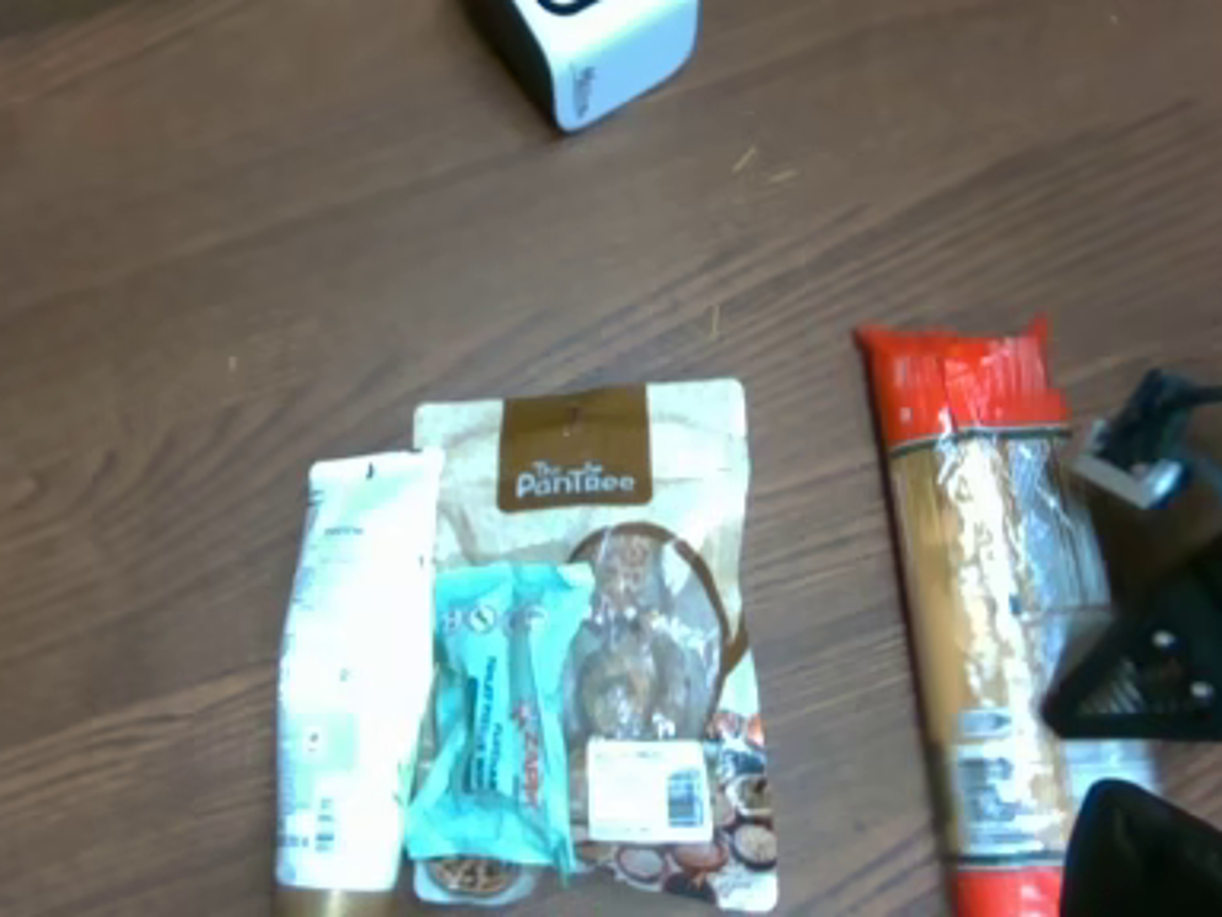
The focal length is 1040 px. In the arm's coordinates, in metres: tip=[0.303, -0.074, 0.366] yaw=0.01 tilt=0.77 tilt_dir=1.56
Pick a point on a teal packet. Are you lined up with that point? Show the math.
Teal packet: pixel (488, 810)
Spot straight below the gripper: (486, 811)
Error right in the picture ≈ 0.001 m
Error up in the picture ≈ 0.000 m
Picture right, in the arm's axes = (cos(yaw), sin(yaw)) = (cos(0.01), sin(0.01)) = (1.000, 0.010)
Picture up, in the arm's axes = (-sin(yaw), cos(yaw)) = (-0.010, 1.000)
Move = error right · picture right + error up · picture up = 0.001 · (1.000, 0.010) + 0.000 · (-0.010, 1.000) = (0.001, 0.000) m
Goal = tip + move = (0.303, -0.074) + (0.001, 0.000) = (0.304, -0.074) m
Length of the move = √(0.001² + 0.000²) = 0.001 m
Lined up (within 0.02 m)? 0.001 < 0.02, so yes
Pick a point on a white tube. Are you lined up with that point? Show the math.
White tube: pixel (354, 644)
Spot straight below the gripper: (486, 811)
Error right in the picture ≈ -0.057 m
Error up in the picture ≈ 0.068 m
Picture right, in the arm's axes = (cos(yaw), sin(yaw)) = (cos(0.01), sin(0.01)) = (1.000, 0.010)
Picture up, in the arm's axes = (-sin(yaw), cos(yaw)) = (-0.010, 1.000)
Move = error right · picture right + error up · picture up = -0.057 · (1.000, 0.010) + 0.068 · (-0.010, 1.000) = (-0.058, 0.067) m
Goal = tip + move = (0.303, -0.074) + (-0.058, 0.067) = (0.245, -0.007) m
Length of the move = √((-0.058)² + 0.067²) = 0.089 m
Lined up (within 0.02 m)? 0.089 ≥ 0.02, so no
